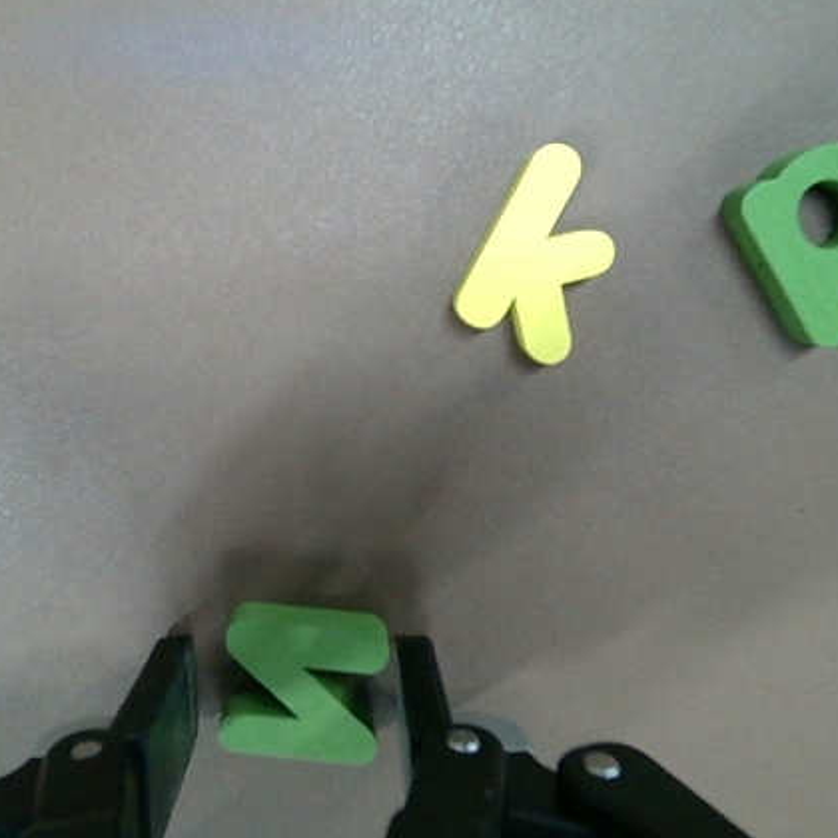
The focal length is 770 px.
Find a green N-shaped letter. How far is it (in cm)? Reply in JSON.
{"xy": [308, 719], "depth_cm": 15.0}
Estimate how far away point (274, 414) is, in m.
0.15
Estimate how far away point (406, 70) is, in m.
0.13
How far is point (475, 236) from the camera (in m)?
0.14
